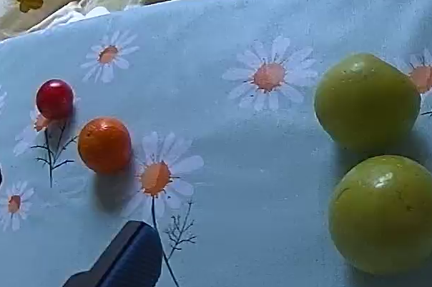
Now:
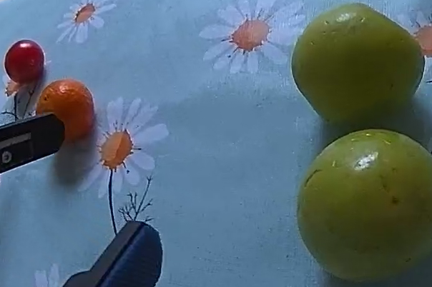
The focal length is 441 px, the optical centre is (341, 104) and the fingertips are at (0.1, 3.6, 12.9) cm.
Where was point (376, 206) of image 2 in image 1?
[394, 214]
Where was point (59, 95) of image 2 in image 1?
[100, 131]
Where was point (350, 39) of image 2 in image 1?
[363, 85]
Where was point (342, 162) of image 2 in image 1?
[366, 181]
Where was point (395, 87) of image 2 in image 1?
[398, 121]
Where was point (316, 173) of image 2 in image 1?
[345, 191]
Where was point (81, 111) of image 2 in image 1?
[120, 146]
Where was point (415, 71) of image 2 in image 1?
[414, 107]
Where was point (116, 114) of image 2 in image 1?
[152, 147]
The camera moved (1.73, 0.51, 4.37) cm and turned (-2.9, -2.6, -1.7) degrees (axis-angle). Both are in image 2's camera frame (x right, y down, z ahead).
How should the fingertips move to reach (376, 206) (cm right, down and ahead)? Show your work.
Match in image 1: (394, 214)
Lens distortion: small
Corrected for the turn = (394, 214) rotated by (2.9, 2.6, 1.7) degrees = (411, 193)
Parallax in x = 411 - 376 = 35 px
Pixels from centre = 411 - 341 = 70 px
Depth = (focal length * move right - pixels from centre * move ahead) / parallax = (441 * 1.73 - 70 * 4.37) / 35 = (762.93 - 305.9) / 35 = 457.03 / 35 = 13.1 cm
Right of the camera = (x - centre x) * depth / focal length = (376 - 341) * 13.1 / 441 = 1.0 cm
Down from the camera = (y - centre y) * depth / focal length = (206 - 104) * 13.1 / 441 = 3.0 cm
Offset = (right, down, depth) - fingertips = (1.0, 3.0, 13.1) - (0.1, 3.6, 12.9) = (0.9, -0.6, 0.2) cm
Is that point where the fingertips would close? yes
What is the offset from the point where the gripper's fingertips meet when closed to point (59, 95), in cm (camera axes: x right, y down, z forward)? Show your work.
Match in image 1: (100, 131)
Lens distortion: too large to triangulate
Estimated depth ≈ 20.2 cm
Right of the camera ≈ -15.2 cm
Down from the camera ≈ -0.5 cm
Offset = (right, down, depth) - fingertips = (-15.2, -0.5, 20.2) - (0.1, 3.6, 12.9) = (-15.3, -4.1, 7.3) cm
Is that point where the fingertips would close? no
